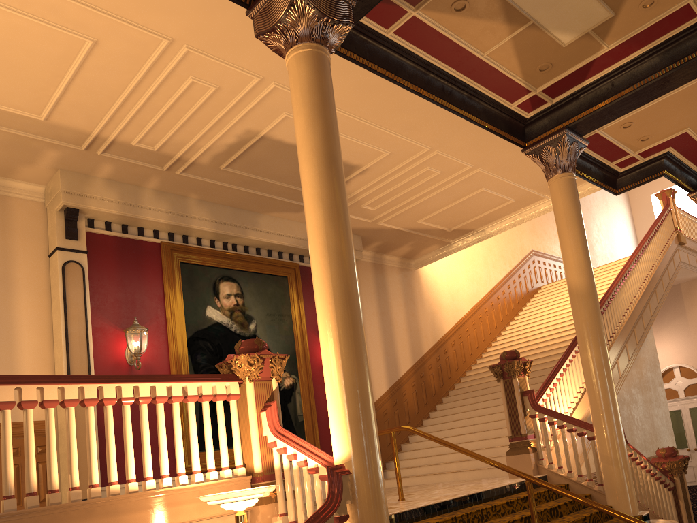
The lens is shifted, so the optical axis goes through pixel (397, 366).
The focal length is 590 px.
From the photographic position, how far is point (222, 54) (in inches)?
236

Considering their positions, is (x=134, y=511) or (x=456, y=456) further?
(x=456, y=456)

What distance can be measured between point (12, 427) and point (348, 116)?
18.2ft

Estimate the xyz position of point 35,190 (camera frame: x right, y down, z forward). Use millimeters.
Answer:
(-4837, -2356, 7896)

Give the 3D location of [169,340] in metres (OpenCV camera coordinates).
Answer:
(-3.27, -0.38, 8.56)

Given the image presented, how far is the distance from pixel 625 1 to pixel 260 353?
4.99 m

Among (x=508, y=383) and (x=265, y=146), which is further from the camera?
(x=508, y=383)

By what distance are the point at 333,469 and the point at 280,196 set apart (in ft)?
20.6

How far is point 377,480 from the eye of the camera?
4.25 meters

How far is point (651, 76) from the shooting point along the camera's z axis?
22.5ft

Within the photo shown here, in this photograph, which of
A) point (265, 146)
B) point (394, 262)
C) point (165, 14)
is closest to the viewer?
point (165, 14)

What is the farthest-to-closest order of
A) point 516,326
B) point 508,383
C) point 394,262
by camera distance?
point 516,326, point 394,262, point 508,383

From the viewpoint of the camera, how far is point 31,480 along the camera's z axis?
3907 millimetres

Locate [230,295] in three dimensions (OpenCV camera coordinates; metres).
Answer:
(-2.65, -1.14, 9.47)

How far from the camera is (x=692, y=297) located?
16797 millimetres

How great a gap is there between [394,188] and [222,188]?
266 centimetres

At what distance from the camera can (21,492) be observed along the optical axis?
23.3 ft

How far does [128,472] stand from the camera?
437 centimetres

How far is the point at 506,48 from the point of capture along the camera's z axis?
6364 millimetres

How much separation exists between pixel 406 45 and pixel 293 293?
5105mm

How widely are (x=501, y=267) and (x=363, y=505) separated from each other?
1286 centimetres

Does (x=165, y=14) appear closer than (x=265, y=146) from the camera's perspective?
Yes

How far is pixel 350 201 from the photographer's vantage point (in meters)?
9.82
